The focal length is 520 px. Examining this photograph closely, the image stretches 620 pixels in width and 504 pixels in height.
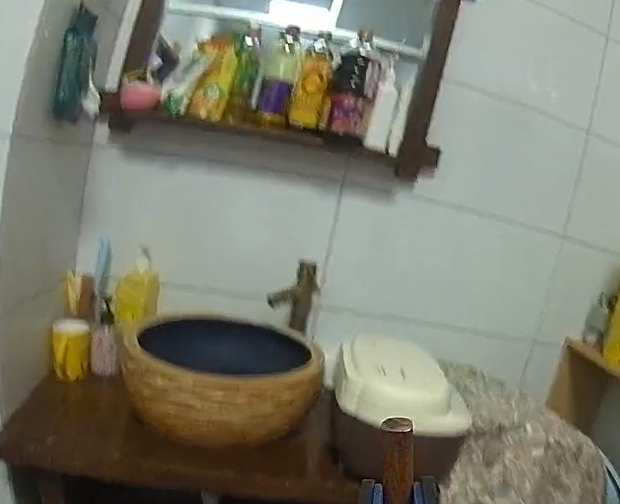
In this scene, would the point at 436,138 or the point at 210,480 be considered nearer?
the point at 210,480

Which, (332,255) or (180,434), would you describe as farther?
(332,255)

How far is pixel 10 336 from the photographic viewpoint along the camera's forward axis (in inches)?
32.17

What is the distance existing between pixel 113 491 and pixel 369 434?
2.117ft

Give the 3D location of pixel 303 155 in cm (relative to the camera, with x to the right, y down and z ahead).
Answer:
(-1.8, -22.0, 117.6)

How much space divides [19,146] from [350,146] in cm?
65.3

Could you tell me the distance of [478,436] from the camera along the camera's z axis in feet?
2.971

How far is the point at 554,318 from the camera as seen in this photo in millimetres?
1293

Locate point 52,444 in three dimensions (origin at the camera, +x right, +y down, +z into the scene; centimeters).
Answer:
(-44.5, 29.1, 75.5)

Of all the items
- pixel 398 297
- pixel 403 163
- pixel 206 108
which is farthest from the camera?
pixel 398 297

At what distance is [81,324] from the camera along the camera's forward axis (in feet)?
3.400

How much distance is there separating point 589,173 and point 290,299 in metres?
0.852

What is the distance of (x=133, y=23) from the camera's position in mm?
1084

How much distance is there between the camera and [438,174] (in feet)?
3.970

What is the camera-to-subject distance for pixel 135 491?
1035mm

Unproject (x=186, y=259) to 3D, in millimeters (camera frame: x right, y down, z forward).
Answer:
(-284, 10, 1183)

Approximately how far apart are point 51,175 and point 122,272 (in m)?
0.323

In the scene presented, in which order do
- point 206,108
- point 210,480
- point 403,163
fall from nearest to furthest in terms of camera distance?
point 210,480, point 206,108, point 403,163

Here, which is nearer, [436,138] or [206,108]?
[206,108]

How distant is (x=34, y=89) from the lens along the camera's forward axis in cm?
76.3

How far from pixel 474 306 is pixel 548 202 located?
0.336 m

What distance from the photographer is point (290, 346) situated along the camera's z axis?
3.448 ft

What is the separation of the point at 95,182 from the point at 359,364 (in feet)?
2.448
